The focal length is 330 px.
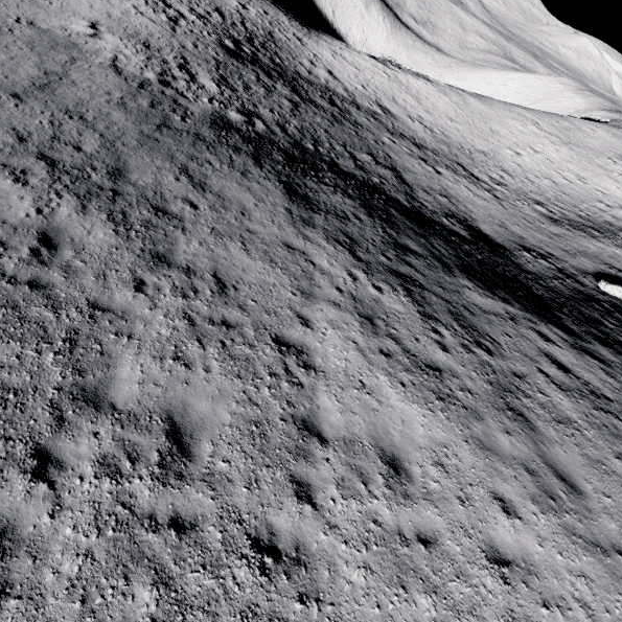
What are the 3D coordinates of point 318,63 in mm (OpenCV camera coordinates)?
(705, -23640, 31245)

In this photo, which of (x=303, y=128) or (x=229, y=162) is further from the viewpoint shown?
(x=303, y=128)

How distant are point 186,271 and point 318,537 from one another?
6784 mm

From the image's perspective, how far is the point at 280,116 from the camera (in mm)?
19837

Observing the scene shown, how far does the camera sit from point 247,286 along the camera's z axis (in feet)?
30.3

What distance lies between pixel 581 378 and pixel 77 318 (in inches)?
539

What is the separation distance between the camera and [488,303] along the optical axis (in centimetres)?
1221

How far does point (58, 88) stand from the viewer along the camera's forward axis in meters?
12.8

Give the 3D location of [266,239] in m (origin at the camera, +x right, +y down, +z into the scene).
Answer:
(-1.48, -2.37, 11.01)

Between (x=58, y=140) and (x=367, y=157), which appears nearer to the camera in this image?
(x=58, y=140)

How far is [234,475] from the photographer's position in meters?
5.96

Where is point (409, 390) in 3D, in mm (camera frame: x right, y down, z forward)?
(2413, 1932, 8214)

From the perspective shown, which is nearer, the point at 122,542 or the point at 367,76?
the point at 122,542

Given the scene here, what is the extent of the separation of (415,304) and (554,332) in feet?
17.9

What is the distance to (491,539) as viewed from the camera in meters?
6.22

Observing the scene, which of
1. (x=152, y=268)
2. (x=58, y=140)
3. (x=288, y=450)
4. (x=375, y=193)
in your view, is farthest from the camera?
(x=375, y=193)

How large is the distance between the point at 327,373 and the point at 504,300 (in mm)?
8640

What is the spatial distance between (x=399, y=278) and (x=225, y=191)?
7069 mm

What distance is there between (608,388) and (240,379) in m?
11.0

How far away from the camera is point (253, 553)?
17.4 ft

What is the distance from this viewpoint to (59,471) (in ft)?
17.5

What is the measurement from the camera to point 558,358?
10.7 metres

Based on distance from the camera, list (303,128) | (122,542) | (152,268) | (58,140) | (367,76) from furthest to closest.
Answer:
1. (367,76)
2. (303,128)
3. (58,140)
4. (152,268)
5. (122,542)
